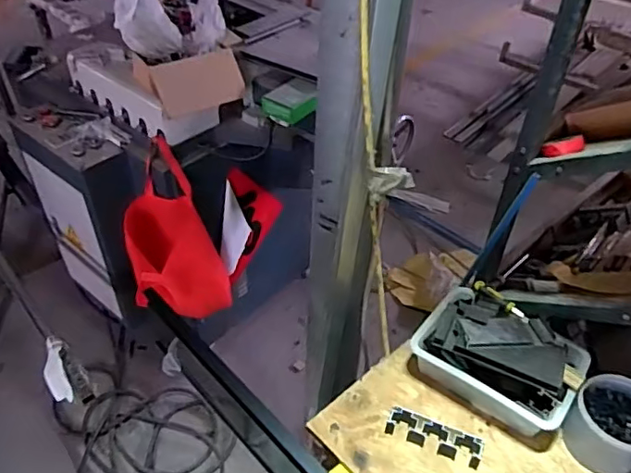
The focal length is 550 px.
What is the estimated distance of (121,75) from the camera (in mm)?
1424

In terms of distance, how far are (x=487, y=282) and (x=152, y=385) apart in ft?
4.653

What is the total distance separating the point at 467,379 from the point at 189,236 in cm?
85.1

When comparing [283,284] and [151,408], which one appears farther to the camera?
[283,284]

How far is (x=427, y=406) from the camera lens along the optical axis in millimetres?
834

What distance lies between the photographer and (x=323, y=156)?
80.3 centimetres

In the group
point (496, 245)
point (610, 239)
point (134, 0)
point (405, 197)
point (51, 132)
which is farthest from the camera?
point (405, 197)

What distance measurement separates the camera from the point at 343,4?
64.3 cm

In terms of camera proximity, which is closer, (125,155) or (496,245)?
(496,245)

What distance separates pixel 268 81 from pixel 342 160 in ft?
2.694

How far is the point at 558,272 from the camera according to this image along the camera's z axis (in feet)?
2.958

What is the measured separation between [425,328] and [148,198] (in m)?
0.857

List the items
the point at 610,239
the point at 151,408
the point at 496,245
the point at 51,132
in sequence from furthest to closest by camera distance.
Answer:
the point at 151,408 > the point at 51,132 > the point at 610,239 > the point at 496,245

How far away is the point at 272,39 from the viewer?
157.5cm

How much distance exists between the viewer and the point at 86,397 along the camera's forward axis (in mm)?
1280

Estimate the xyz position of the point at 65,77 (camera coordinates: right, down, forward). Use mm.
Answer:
(-728, -462, 1615)

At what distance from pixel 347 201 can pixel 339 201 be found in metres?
0.022

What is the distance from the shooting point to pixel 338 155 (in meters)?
0.771

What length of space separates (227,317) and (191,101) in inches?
35.75

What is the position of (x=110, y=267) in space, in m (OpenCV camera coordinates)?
(-0.614, 0.095, 1.639)

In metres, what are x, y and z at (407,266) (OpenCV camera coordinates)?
(0.399, 0.129, 2.369)

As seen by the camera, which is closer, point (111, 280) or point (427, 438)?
point (427, 438)

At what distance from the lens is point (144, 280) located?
140.5cm
